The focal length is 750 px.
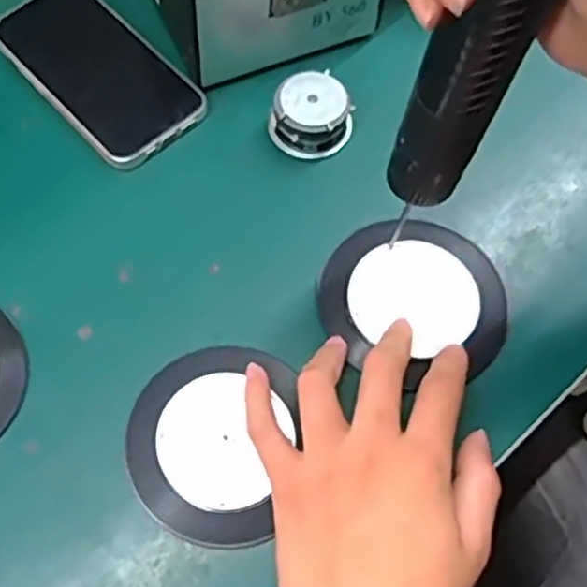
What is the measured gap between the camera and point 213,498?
36.2cm

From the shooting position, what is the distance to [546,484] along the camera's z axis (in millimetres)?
517

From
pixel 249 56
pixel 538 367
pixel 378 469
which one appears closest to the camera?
pixel 378 469

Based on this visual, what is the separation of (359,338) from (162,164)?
158 mm

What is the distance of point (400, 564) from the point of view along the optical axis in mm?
312

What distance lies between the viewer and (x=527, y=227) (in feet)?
1.462

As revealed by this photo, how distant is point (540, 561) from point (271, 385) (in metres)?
0.245

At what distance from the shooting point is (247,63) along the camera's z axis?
1.558 feet

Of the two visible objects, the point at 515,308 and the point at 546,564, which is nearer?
the point at 515,308

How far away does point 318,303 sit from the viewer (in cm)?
41.7

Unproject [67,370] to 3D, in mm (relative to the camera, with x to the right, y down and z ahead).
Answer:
(-121, 41, 389)

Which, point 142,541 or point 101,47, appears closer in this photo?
point 142,541

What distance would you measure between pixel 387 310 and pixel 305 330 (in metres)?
0.045

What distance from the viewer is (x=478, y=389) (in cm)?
39.6

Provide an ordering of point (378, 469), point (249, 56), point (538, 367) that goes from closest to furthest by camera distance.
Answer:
point (378, 469) → point (538, 367) → point (249, 56)

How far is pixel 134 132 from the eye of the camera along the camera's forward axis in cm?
45.0

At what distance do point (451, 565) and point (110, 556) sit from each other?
15.8cm

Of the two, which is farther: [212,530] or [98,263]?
[98,263]

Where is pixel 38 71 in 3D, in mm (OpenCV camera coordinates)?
(-161, -140, 461)

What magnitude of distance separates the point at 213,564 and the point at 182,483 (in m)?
0.041

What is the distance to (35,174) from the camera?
1.442 ft

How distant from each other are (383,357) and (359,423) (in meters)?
0.036

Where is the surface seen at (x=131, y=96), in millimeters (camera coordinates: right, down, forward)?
(-101, -123, 461)
